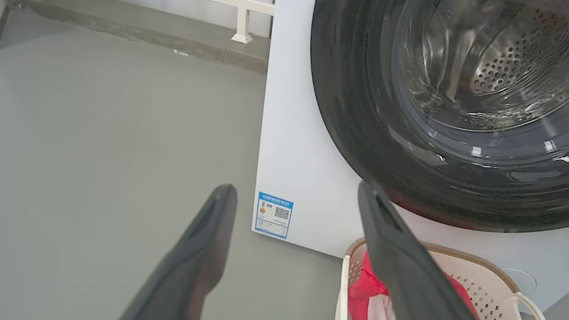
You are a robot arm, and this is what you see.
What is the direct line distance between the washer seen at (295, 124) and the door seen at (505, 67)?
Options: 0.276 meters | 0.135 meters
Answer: 0.276 meters
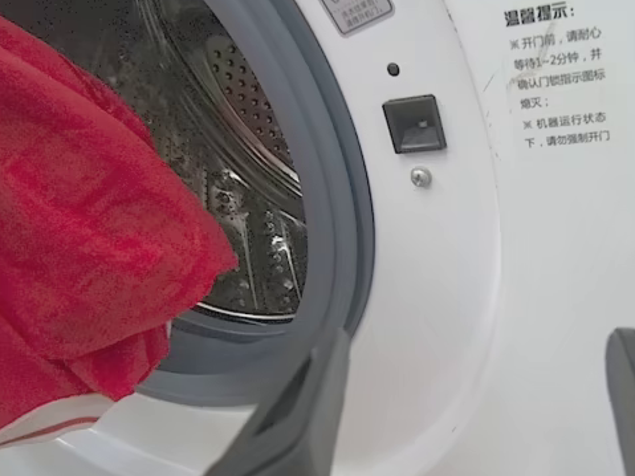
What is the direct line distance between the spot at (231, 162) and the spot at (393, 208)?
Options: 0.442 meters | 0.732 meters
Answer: 0.442 meters
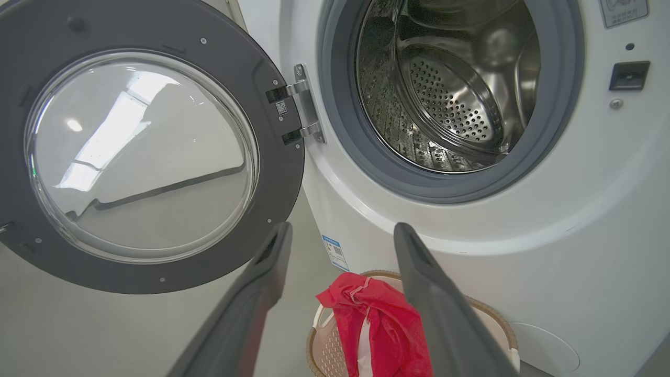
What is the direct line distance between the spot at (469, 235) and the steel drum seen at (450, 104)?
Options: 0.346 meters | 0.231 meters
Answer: 0.346 meters
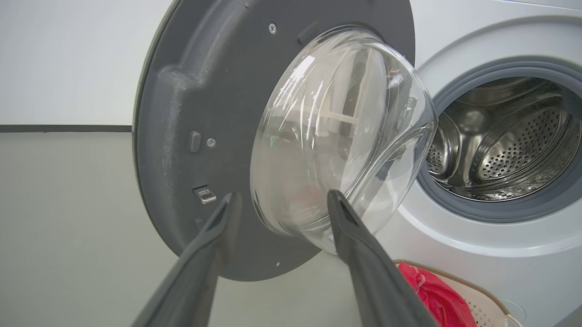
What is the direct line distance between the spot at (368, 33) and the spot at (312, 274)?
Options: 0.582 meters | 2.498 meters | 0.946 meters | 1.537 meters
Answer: 0.582 meters
